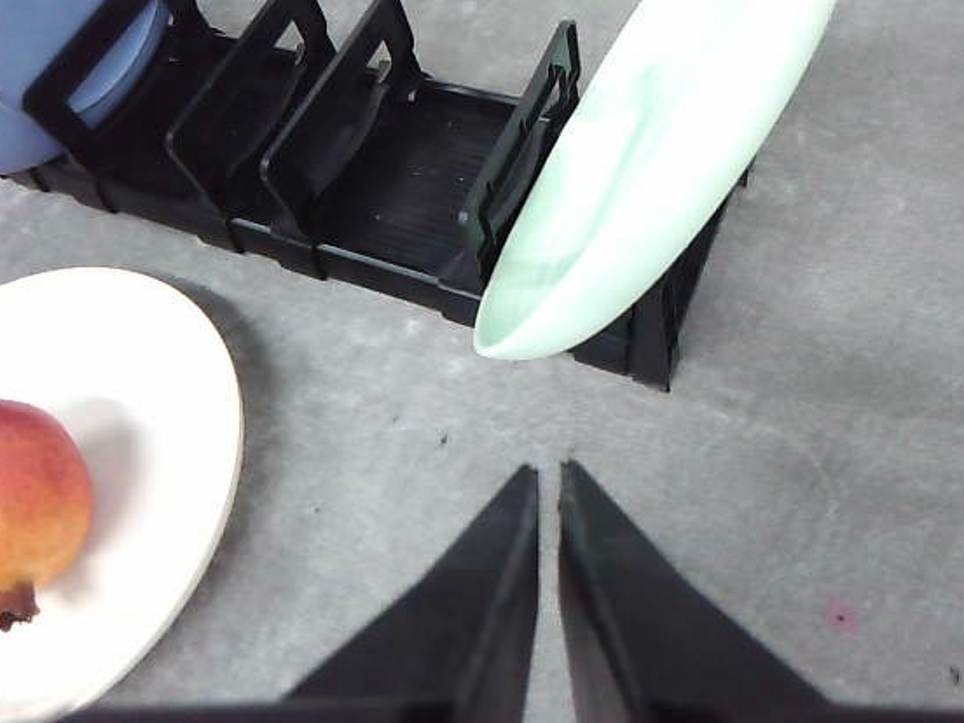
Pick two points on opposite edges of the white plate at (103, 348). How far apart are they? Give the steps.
Actual size ≈ 17.7 cm
Edge pixels: (108, 269), (108, 688)
Size in the image = 688 − 269 = 419 px
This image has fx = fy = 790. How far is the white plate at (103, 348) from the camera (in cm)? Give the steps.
Depth = focal length × actual size / size in the image = 790 × 17.7 / 419 = 33.4 cm
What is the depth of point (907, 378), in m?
0.302
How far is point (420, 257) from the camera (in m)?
0.358
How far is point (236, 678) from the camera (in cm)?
29.1
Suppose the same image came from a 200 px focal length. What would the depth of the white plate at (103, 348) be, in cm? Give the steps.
Depth = focal length × actual size / size in the image = 200 × 17.7 / 419 = 8.4 cm
